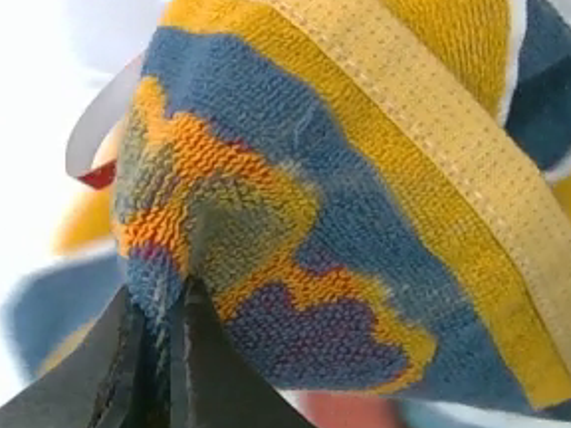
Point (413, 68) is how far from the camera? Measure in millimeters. 139 millimeters.
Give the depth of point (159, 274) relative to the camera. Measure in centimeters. 13.0 centimeters.
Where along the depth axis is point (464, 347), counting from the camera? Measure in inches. 5.8 inches.
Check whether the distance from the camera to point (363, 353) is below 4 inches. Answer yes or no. No.
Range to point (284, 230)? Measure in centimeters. 13.9 centimeters.
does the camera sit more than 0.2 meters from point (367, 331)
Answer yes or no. No.
